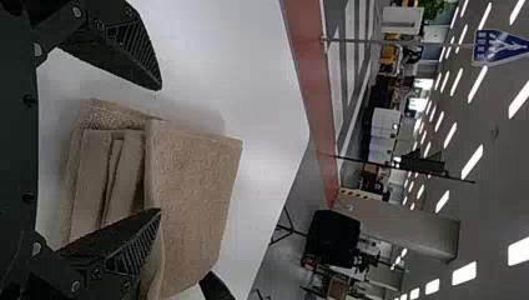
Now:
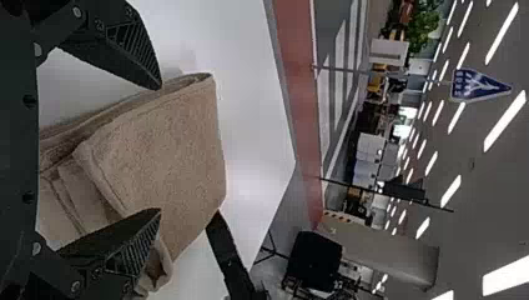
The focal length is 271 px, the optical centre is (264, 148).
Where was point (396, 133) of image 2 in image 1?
[411, 106]
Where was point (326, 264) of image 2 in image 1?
[345, 240]
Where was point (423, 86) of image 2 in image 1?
[439, 55]
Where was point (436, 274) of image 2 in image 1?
[457, 247]
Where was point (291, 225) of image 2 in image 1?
[307, 204]
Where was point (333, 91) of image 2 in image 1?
[345, 66]
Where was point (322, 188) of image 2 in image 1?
[337, 166]
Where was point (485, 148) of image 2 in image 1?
[511, 113]
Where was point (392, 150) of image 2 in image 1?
[408, 124]
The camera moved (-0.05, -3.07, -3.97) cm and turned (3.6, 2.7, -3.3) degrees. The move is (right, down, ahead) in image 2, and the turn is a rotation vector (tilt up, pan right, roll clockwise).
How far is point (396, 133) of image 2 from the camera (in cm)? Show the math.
In image 1: (411, 106)
Lens distortion: small
Corrected for the turn = (411, 106) rotated by (-3.6, -2.7, 3.3) degrees = (396, 132)
Parallax in y = 132 − 133 = -1 px, too small to triangulate
Depth by eye ≈ 922.5 cm
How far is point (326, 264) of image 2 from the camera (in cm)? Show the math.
In image 1: (345, 240)
Lens distortion: small
Corrected for the turn = (345, 240) rotated by (-3.6, -2.7, 3.3) degrees = (327, 262)
Parallax in y = 262 − 264 = -2 px, too small to triangulate
Depth by eye ≈ 372.6 cm
